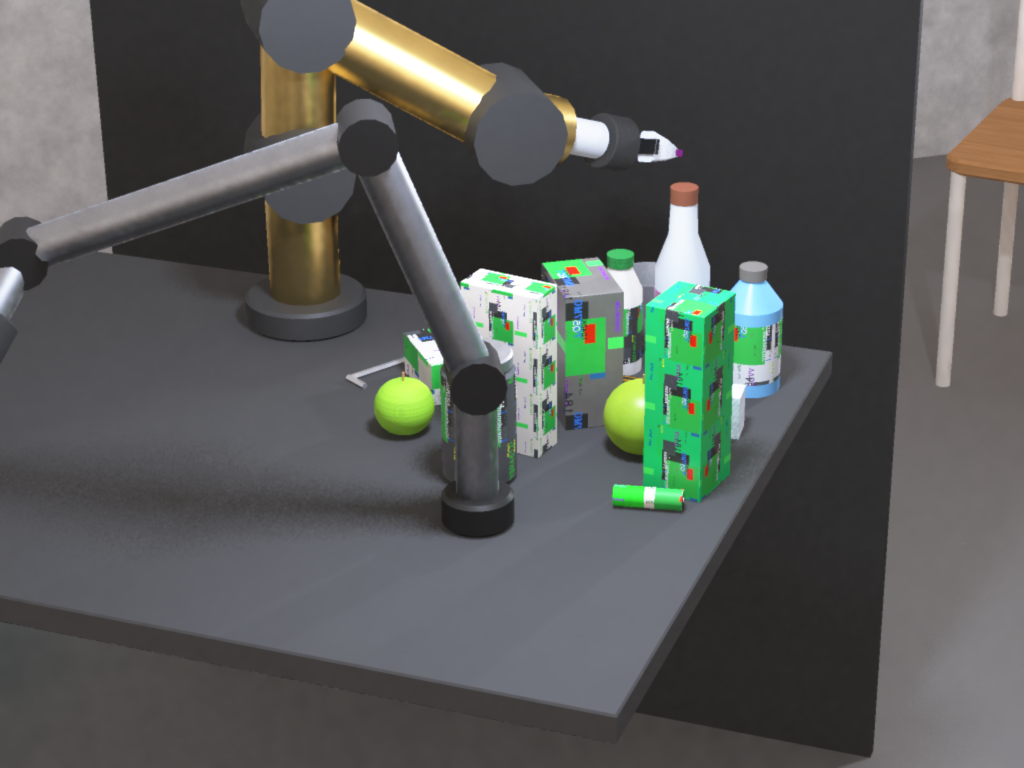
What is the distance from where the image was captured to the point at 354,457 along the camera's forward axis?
2.404 meters

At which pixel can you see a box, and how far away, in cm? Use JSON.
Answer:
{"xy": [586, 339], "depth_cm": 241.7}

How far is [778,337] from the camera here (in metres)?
2.510

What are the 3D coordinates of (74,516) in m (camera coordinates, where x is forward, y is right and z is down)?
(2.292, -0.438, 0.133)

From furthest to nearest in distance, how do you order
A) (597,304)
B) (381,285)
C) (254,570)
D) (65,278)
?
(381,285)
(65,278)
(597,304)
(254,570)

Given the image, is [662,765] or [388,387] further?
[662,765]

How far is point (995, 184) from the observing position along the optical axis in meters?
5.399

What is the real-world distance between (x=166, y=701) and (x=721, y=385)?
4.672 ft

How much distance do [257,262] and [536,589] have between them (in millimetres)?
1262

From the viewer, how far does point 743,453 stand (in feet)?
7.884

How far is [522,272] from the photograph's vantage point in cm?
314.9

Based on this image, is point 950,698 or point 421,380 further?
point 950,698

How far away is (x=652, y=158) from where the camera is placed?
270.0 centimetres

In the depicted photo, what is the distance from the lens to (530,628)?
208.8 cm

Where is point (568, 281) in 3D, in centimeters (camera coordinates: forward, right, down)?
(243.0, 6.0, -10.9)

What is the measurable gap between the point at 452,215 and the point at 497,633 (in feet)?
3.827

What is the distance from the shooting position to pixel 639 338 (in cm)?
257.3

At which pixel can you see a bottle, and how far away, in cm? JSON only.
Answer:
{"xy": [757, 332], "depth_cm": 249.1}

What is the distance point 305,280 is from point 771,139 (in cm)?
66.3
